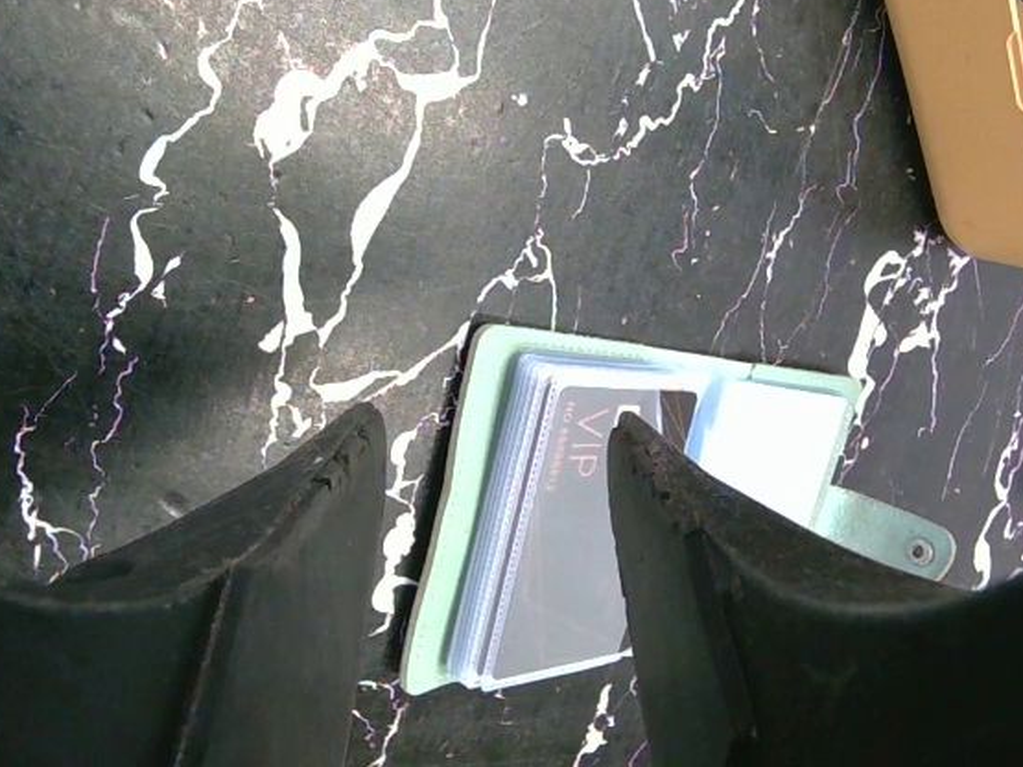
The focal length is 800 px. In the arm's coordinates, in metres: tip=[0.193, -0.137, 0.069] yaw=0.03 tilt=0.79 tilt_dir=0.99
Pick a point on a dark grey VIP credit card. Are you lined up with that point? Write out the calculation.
Dark grey VIP credit card: pixel (566, 624)
Spot straight below the gripper: (381, 355)
Offset right in the picture ≈ 0.048 m
Offset up in the picture ≈ -0.083 m
Picture right, in the arm's axes = (cos(yaw), sin(yaw)) = (cos(0.03), sin(0.03)) = (1.000, 0.030)
Picture up, in the arm's axes = (-sin(yaw), cos(yaw)) = (-0.030, 1.000)
Move = offset right · picture right + offset up · picture up = 0.048 · (1.000, 0.030) + (-0.083) · (-0.030, 1.000) = (0.050, -0.082) m
Target = tip + move = (0.193, -0.137) + (0.050, -0.082) = (0.243, -0.219) m
Length of the move = √(0.050² + (-0.082)²) = 0.096 m
Lined up (within 0.02 m)? 0.096 ≥ 0.02, so no
